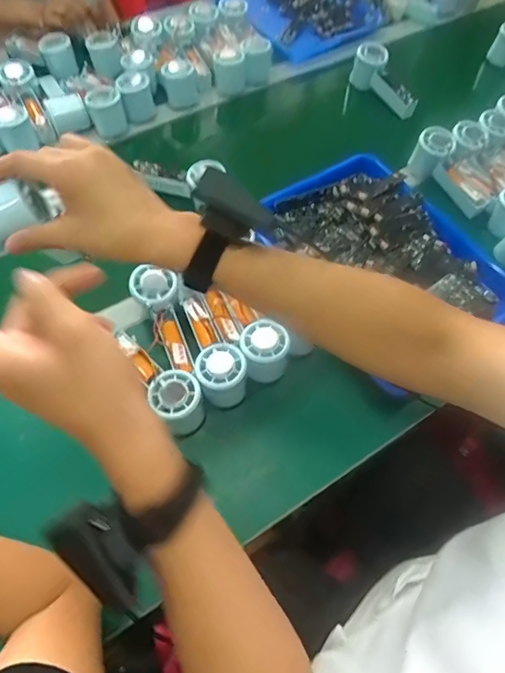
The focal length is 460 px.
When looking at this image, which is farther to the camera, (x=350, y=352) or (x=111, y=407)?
(x=350, y=352)

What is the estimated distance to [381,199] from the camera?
65.7 centimetres

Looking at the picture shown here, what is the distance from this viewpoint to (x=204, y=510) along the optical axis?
31.9 cm

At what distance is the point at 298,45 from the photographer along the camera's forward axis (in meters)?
0.924

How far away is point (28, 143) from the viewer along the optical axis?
733 mm

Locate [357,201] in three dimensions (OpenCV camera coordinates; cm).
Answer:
(15.2, -19.6, 65.7)

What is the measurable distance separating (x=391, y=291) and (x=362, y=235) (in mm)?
290

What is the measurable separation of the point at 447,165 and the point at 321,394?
41.5 cm

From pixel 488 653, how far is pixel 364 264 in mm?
454

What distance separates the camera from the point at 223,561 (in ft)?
1.041

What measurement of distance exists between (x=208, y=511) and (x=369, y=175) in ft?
1.893

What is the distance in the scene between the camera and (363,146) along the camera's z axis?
94.0 cm

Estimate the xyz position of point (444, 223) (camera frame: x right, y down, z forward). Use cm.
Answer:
(27.1, -15.9, 64.3)

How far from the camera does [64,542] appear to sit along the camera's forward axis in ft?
0.911

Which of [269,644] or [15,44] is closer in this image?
[269,644]

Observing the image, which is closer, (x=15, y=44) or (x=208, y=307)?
(x=208, y=307)

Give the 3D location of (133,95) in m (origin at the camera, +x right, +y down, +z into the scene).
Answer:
(-0.196, -0.398, 0.751)

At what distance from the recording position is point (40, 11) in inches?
33.11

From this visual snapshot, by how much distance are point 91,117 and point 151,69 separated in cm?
15.7

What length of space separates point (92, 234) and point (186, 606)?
0.920 feet

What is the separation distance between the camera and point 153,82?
0.828 meters

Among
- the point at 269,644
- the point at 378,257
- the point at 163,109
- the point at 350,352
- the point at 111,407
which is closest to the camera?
the point at 111,407

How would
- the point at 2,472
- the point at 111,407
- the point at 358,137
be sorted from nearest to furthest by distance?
1. the point at 111,407
2. the point at 2,472
3. the point at 358,137
